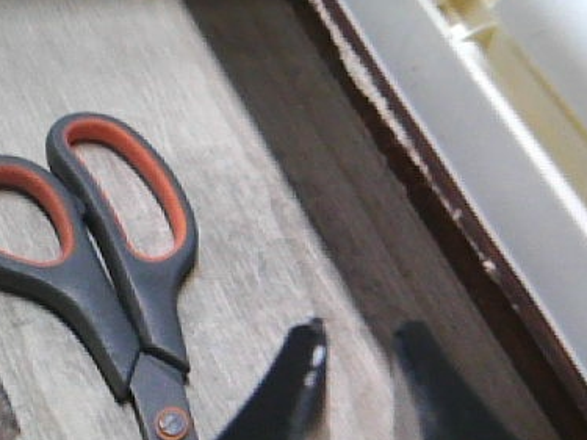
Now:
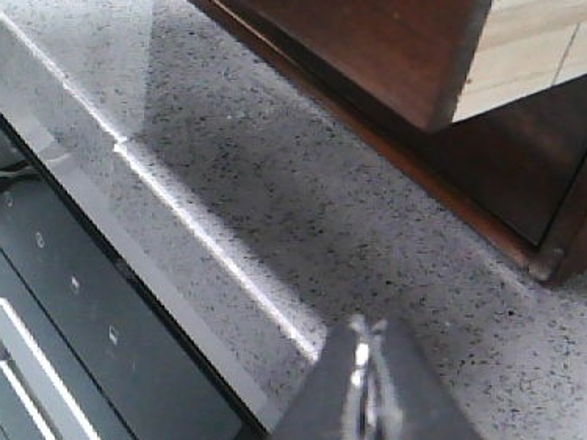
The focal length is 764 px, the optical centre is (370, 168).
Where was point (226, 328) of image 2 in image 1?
out of view
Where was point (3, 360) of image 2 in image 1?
out of view
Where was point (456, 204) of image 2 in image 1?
out of view
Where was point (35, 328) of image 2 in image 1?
out of view
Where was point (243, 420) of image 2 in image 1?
out of view
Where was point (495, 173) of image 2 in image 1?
out of view
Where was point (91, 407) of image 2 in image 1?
out of view
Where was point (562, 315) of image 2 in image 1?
out of view
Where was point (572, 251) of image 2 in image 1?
out of view
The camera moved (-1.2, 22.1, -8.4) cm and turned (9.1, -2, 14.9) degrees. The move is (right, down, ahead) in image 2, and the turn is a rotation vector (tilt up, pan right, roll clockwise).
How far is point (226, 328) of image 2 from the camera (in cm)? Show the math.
Match in image 1: out of view, so can't triangulate
Depth by eye ≈ 31.8 cm
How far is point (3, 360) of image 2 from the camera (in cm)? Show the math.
Match in image 1: out of view, so can't triangulate
Depth by eye ≈ 59.4 cm
